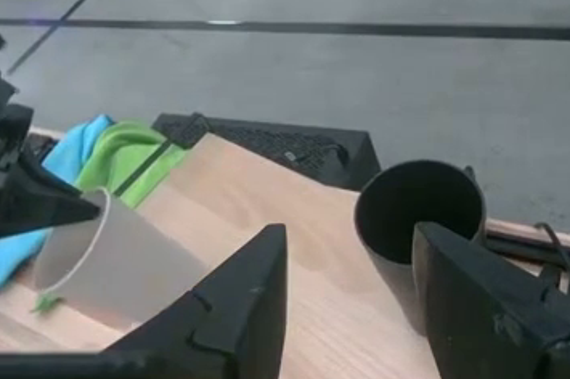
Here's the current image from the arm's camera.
Would lifting the black cup located at x=421, y=190 straight up in the picture leave it on the left side of the image?
A: no B: yes
A
If the image were wrongly displayed as its mirror image, which way would one look from the beige tumbler located at x=111, y=267 to find the black cup located at x=421, y=190, right or left?
A: right B: left
B
